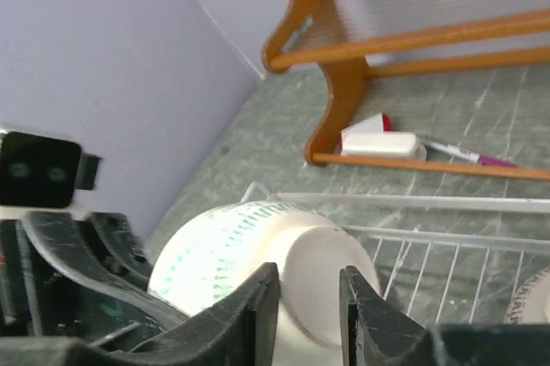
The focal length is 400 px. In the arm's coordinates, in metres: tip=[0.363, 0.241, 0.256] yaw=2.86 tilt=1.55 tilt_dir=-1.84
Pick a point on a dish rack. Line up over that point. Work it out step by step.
Dish rack: at (441, 277)
Spot straight below the gripper: (333, 282)
Gap right in the image ≈ -0.010 m, ignoring height (the point only appears right of the landing spot because of the viewpoint)
Gap up in the image ≈ 0.123 m
Image right, in the arm's axes = (cos(yaw), sin(yaw)) = (cos(2.86), sin(2.86)) = (-0.961, 0.278)
Image up, in the arm's axes = (-sin(yaw), cos(yaw)) = (-0.278, -0.961)
Move = gap right * image right + gap up * image up = -0.010 * (-0.961, 0.278) + 0.123 * (-0.278, -0.961) = (-0.025, -0.121) m
Target = tip + move = (0.363, 0.241) + (-0.025, -0.121) = (0.338, 0.120) m
Length of the move = sqrt((-0.025)^2 + (-0.121)^2) = 0.124 m
Already lined up (within 0.02 m)? 0.124 >= 0.02, so no
